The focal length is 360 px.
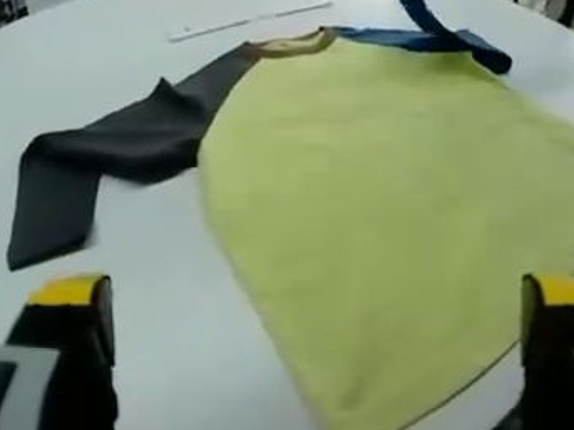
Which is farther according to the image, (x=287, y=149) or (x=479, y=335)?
(x=287, y=149)

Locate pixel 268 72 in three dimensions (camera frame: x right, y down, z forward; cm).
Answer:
(-2.3, -16.2, 38.3)

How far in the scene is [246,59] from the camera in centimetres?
40.8

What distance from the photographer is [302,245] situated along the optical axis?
24.1 cm

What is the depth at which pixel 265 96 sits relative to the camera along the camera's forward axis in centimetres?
35.3

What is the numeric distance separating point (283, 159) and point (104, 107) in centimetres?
23.6

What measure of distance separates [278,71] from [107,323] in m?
0.35

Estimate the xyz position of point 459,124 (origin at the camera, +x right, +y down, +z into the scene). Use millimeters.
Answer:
(170, -83, 310)

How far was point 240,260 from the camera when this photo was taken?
0.24 metres

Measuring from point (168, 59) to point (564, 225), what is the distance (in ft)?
1.64

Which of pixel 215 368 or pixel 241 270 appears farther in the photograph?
pixel 241 270

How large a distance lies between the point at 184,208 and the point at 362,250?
0.14 m

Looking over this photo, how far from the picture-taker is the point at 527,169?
10.50 inches

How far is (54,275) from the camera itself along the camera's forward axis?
229 mm

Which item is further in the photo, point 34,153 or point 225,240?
point 34,153

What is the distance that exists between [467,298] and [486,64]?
0.34 meters

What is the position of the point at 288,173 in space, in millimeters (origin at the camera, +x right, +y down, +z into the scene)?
(1, -34, 284)

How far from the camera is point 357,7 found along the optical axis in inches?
21.08

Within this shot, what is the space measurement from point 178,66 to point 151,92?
0.07 m

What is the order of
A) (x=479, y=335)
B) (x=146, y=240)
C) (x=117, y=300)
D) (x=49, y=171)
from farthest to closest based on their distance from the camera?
(x=49, y=171) → (x=146, y=240) → (x=117, y=300) → (x=479, y=335)

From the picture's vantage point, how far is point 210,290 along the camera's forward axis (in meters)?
0.22

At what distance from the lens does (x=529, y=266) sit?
8.24 inches

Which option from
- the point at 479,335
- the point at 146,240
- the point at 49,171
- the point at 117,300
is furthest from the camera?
the point at 49,171
